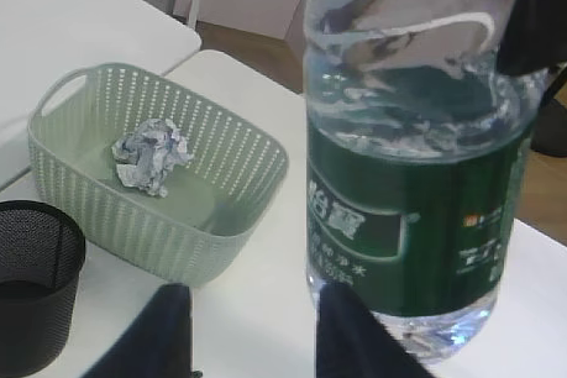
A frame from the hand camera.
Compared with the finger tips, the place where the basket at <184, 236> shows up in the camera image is higher.
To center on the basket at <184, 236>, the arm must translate left.
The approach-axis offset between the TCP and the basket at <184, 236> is 32.2 centimetres.
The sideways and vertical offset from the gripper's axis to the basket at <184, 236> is 5.1 centimetres to the left and 14.8 centimetres down.
